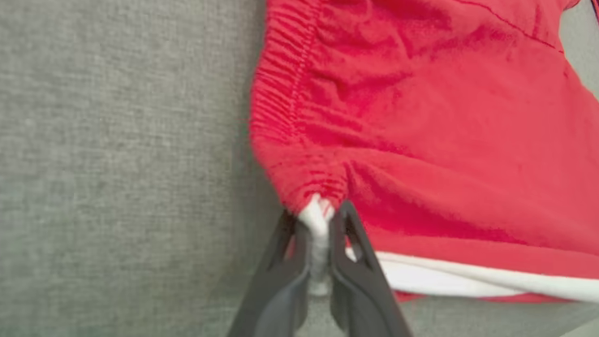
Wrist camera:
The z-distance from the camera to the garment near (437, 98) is 0.186 m.
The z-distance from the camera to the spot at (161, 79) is 0.119 m.
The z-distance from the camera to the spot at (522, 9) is 0.232 m.
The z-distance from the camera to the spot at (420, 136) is 0.172 m.
